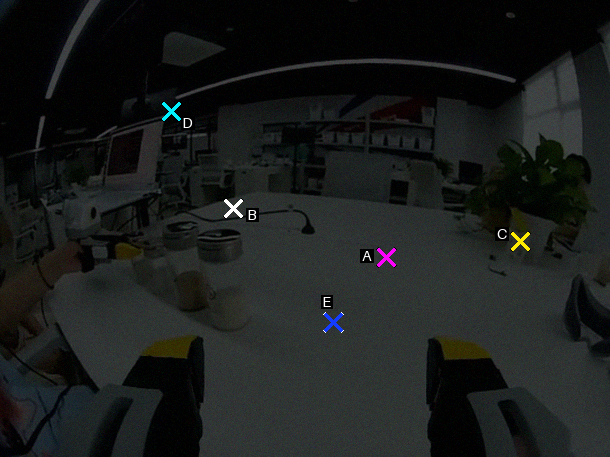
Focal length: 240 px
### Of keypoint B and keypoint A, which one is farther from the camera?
keypoint B

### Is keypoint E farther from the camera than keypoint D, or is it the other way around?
keypoint D

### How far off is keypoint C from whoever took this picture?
approx. 0.437 meters

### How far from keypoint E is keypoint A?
approx. 0.261 meters

